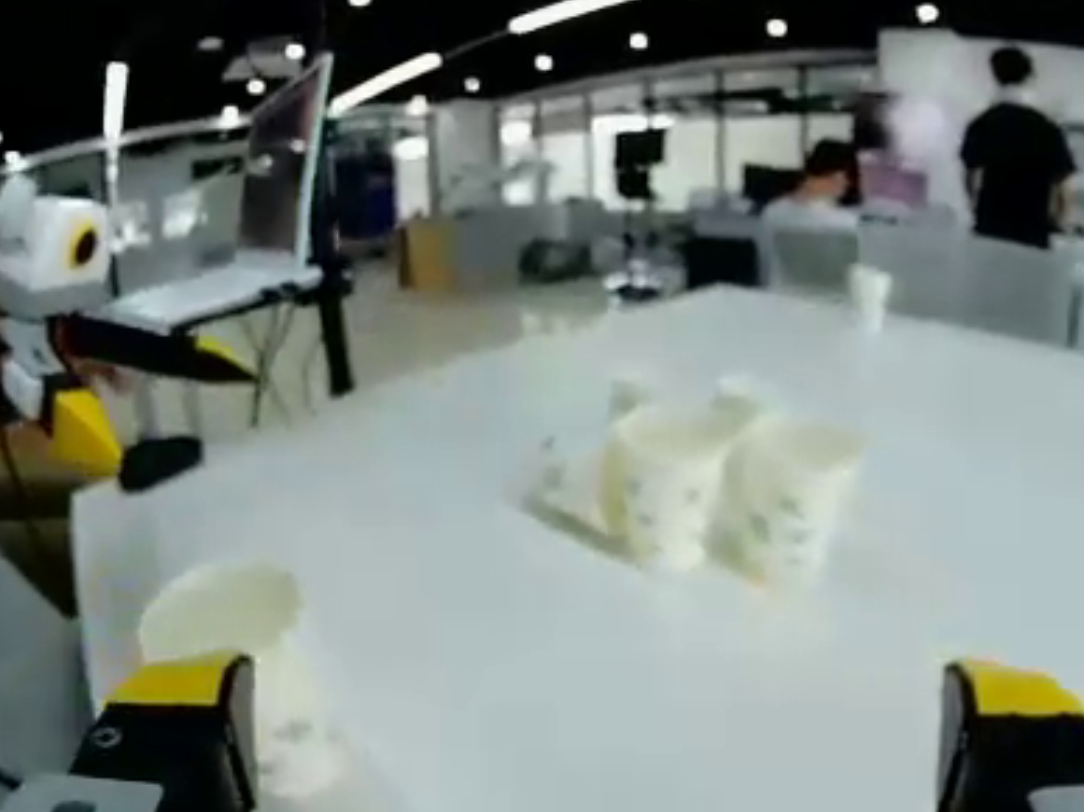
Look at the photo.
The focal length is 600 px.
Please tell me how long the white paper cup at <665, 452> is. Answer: Best guess, 0.094m.
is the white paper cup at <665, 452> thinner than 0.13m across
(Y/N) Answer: Y
